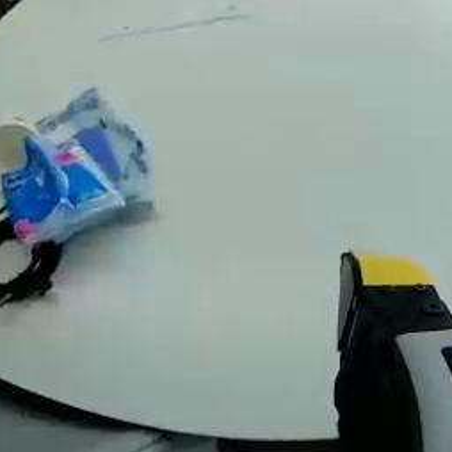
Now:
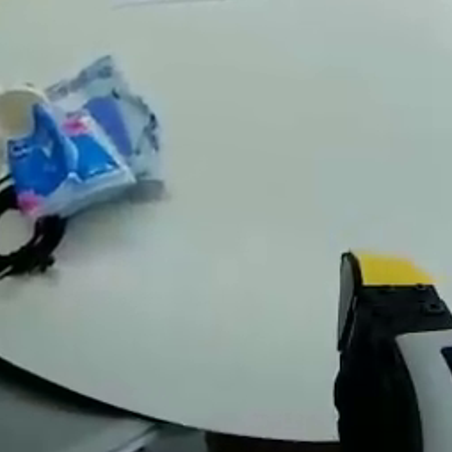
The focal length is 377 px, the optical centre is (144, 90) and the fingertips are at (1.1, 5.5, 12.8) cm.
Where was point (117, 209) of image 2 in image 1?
[108, 232]
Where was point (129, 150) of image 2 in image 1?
[117, 175]
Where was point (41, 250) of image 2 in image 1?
[39, 275]
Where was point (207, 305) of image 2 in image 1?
[200, 318]
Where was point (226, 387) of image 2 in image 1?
[224, 395]
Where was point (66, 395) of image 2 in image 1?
[69, 413]
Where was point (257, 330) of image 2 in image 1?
[250, 339]
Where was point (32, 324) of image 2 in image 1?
[34, 347]
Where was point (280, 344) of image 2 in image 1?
[274, 351]
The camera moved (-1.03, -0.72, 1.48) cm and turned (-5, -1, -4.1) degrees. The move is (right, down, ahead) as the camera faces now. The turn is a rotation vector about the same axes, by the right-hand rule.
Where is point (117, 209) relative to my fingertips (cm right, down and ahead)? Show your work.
Same point in image 1: (108, 232)
Lens distortion: too large to triangulate
Depth by eye ~ 33.7 cm
Right of the camera ~ -2.5 cm
Down from the camera ~ 11.0 cm
Offset = (right, down, depth) - fingertips = (-2.5, 11.0, 33.7) - (1.1, 5.5, 12.8) = (-3.6, 5.5, 20.9) cm
Between the fingers? no
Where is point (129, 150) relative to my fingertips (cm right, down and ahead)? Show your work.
Same point in image 1: (117, 175)
Lens distortion: too large to triangulate
Depth by eye ~ 38.2 cm
Right of the camera = (x - centre x) * depth / focal length = (129 - 144) * 38.2 / 377 = -1.5 cm
Down from the camera = (y - centre y) * depth / focal length = (150 - 90) * 38.2 / 377 = 6.1 cm
Offset = (right, down, depth) - fingertips = (-1.5, 6.1, 38.2) - (1.1, 5.5, 12.8) = (-2.6, 0.6, 25.4) cm
Between the fingers? no
